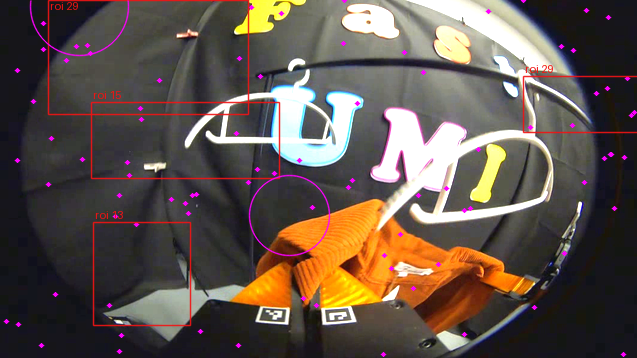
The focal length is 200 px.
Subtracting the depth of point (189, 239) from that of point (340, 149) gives -0.18 meters.
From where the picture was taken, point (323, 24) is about 0.52 meters away.
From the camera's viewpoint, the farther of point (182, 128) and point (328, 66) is point (182, 128).
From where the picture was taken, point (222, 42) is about 0.56 meters away.
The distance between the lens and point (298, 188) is 0.71 meters.
